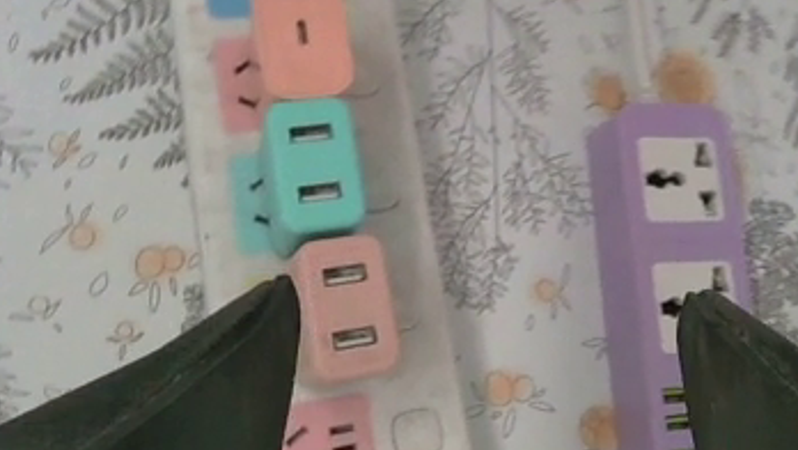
Sliding the pink plug at <338, 306> over to the teal plug at <317, 166> would move it in the image in this vertical direction: up.
Looking at the orange plug at <306, 35>, you'd find the gripper off to the right in this shot.
In image terms, the vertical direction the orange plug at <306, 35> must move to reach the teal plug at <317, 166> is down.
